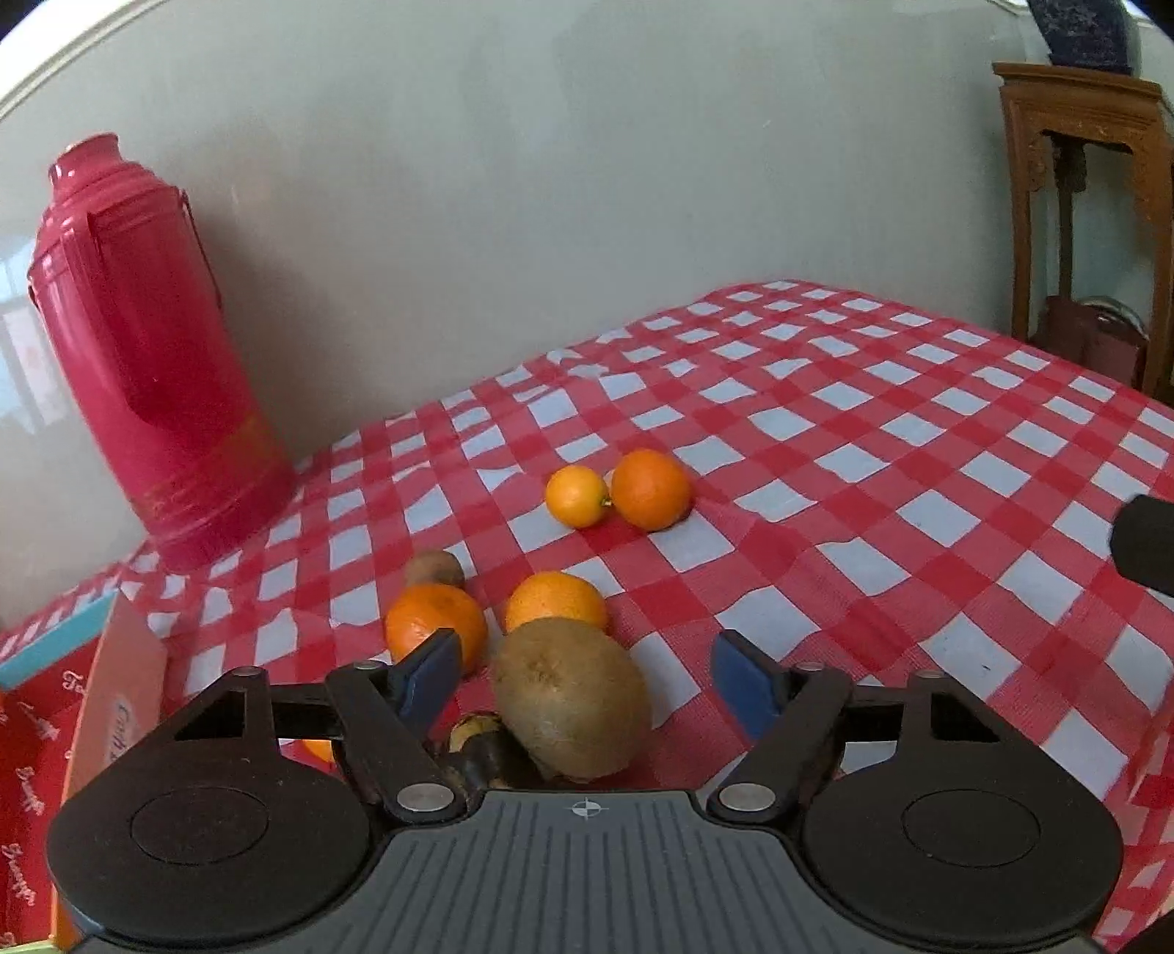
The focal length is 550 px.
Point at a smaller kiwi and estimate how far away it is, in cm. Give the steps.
Position in the image: (435, 566)
Endpoints: (404, 568), (462, 569)
Span in the image = sqrt((462 - 404)^2 + (569 - 568)^2) = 58 px
Actual span ≈ 2.7 cm
Depth = focal length * actual span / span in the image = 550 * 2.7 / 58 = 25.6 cm
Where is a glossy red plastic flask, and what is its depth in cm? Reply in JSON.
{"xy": [147, 351], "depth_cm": 27.0}
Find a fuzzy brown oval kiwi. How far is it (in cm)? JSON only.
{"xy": [569, 694], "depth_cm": 14.1}
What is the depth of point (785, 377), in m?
0.36
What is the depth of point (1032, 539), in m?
0.19
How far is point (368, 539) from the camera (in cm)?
32.2
